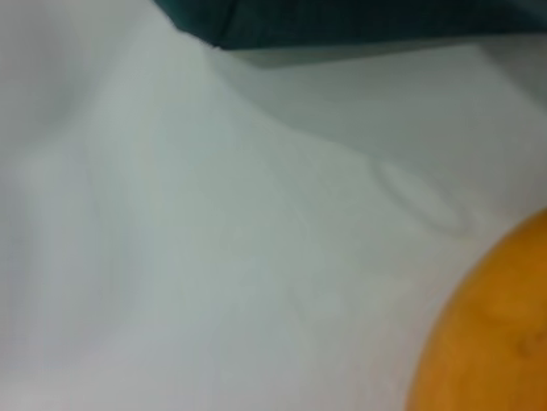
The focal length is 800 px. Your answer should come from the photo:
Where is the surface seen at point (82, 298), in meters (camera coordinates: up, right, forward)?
(-0.029, -0.059, 0.245)

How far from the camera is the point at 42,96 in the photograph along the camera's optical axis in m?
0.27

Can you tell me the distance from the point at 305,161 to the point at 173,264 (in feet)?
0.16

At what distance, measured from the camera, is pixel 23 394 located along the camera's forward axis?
244mm

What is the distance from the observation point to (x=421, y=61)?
230 mm

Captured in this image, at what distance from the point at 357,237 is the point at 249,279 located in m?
0.03

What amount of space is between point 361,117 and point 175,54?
6.5 centimetres

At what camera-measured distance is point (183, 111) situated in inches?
9.79

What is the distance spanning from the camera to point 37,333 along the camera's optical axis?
246 millimetres

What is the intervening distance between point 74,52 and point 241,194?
79mm

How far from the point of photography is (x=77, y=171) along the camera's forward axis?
25.5cm

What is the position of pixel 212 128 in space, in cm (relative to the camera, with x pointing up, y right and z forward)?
(2.4, -1.9, 24.4)

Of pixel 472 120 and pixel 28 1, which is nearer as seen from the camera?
pixel 472 120

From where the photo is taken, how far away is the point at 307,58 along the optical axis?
239 millimetres

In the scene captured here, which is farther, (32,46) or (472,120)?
(32,46)

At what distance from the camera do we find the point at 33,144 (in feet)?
0.86

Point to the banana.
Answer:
(502, 351)
